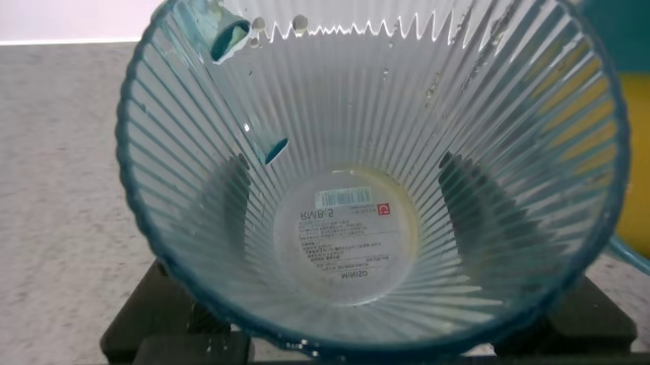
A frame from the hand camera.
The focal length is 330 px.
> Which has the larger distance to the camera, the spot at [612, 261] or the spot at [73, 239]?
the spot at [73, 239]
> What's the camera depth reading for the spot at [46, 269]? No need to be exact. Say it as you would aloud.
thirty centimetres
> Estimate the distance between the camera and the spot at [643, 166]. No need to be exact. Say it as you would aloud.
twenty-six centimetres
